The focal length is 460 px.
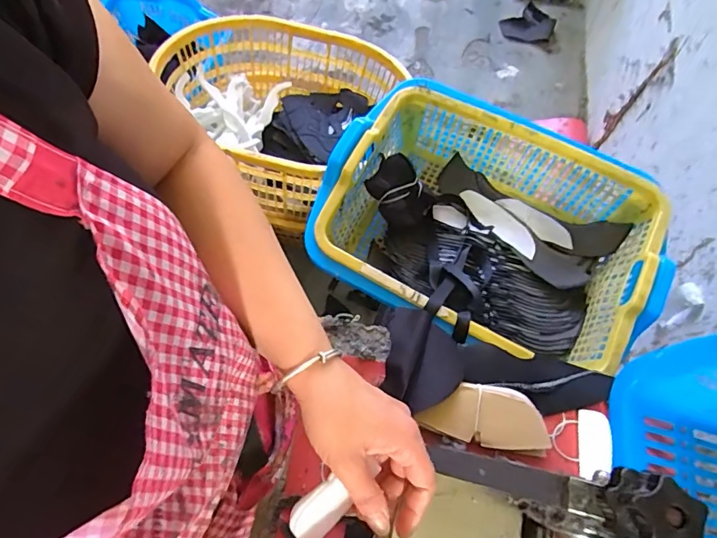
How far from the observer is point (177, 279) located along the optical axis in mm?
237

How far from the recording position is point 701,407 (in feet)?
1.880

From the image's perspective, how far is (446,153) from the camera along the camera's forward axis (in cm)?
90.3

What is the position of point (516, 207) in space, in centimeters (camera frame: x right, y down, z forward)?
(28.5, -11.2, 85.0)

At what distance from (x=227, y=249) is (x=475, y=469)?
0.246 m

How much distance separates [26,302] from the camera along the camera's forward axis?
0.182 m

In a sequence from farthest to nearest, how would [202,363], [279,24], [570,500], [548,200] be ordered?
[279,24]
[548,200]
[570,500]
[202,363]

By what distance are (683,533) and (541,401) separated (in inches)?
13.48

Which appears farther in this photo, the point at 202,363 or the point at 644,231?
the point at 644,231

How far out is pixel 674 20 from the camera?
3.844 ft

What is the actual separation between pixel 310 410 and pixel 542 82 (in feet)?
5.468

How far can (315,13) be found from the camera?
170.4 centimetres

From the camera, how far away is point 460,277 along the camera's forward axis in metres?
0.733

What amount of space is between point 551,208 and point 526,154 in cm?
12.6

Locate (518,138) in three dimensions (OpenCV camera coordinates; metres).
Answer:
(0.275, -0.225, 0.807)

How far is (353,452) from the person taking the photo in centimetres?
32.0

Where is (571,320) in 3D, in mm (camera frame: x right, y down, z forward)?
(350, 85, 780)

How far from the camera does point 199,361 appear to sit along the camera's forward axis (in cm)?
24.9

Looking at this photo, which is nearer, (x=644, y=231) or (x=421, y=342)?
(x=421, y=342)

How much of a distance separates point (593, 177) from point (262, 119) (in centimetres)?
79.1

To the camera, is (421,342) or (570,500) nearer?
(570,500)

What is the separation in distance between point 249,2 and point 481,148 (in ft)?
4.481

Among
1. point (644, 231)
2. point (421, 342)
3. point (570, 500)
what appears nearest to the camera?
point (570, 500)
